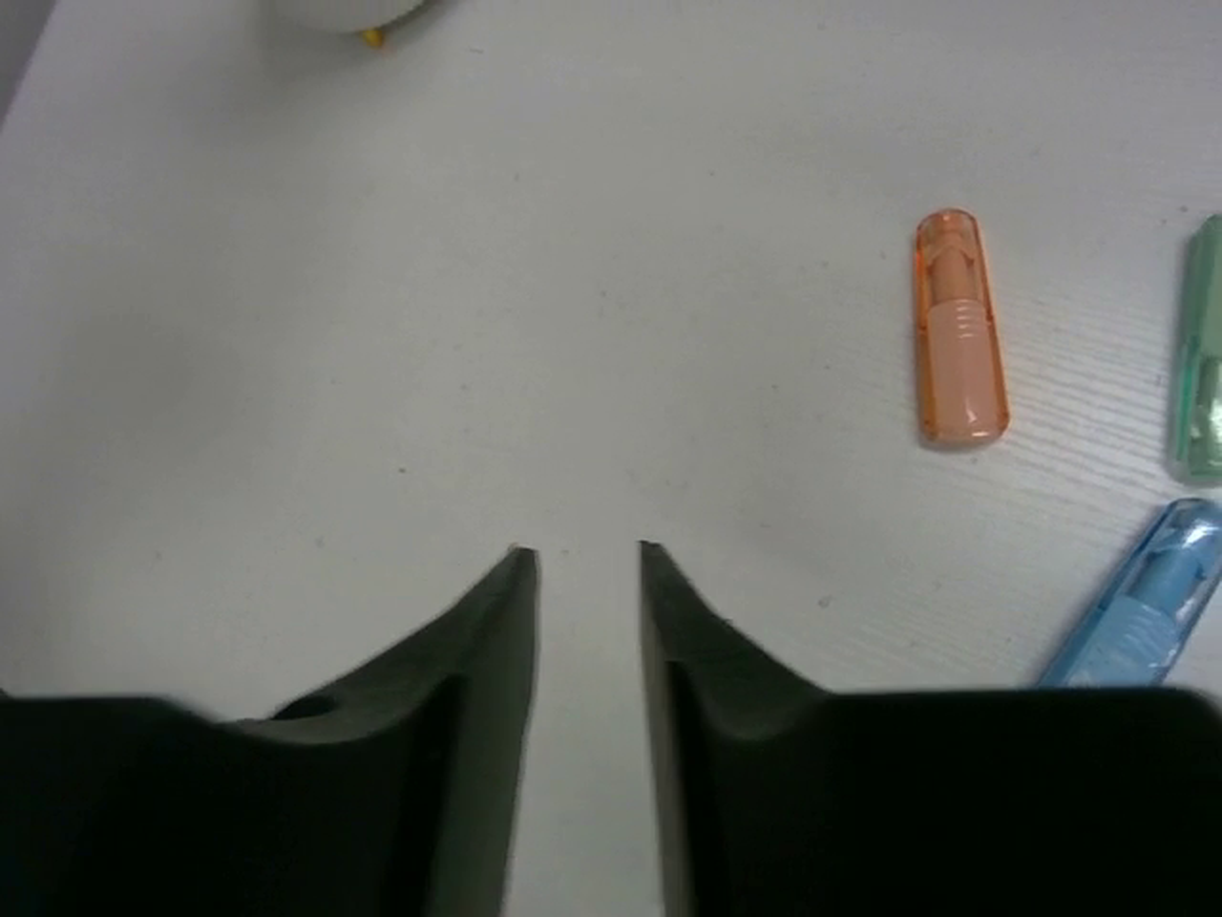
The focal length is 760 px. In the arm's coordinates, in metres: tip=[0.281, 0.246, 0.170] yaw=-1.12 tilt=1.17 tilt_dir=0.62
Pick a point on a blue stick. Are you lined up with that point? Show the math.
Blue stick: pixel (1146, 602)
Going straight down, the gripper lands at: (749, 608)
Error right in the image ≈ 0.120 m
Error up in the image ≈ -0.004 m
Image right, in the arm's axes = (cos(yaw), sin(yaw)) = (cos(-1.12), sin(-1.12)) = (0.436, -0.900)
Image up, in the arm's axes = (-sin(yaw), cos(yaw)) = (0.900, 0.436)
Move = error right × image right + error up × image up = 0.120 × (0.436, -0.900) + (-0.004) × (0.900, 0.436) = (0.049, -0.110) m
Goal = tip + move = (0.281, 0.246) + (0.049, -0.110) = (0.330, 0.136) m
Distance to move = √(0.049² + (-0.110)²) = 0.120 m
Lined up (within 0.02 m)? 0.120 ≥ 0.02, so no
